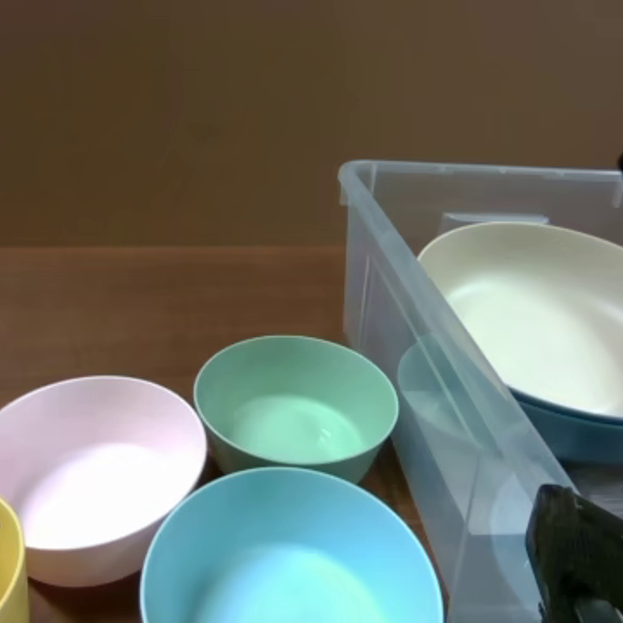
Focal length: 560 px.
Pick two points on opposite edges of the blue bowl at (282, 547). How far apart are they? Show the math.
True size ≈ 11.3 cm
Edges: (153, 545), (419, 545)
Size in the image = 419 − 153 = 266 px
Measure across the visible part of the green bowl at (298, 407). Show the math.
True size ≈ 11.7 cm
Edges: (193, 398), (397, 415)
Size in the image = √((397 − 193)² + (415 − 398)²) = 205 px
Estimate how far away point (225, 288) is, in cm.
53.5
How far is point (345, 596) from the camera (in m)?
0.261
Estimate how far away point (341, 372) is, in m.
0.370
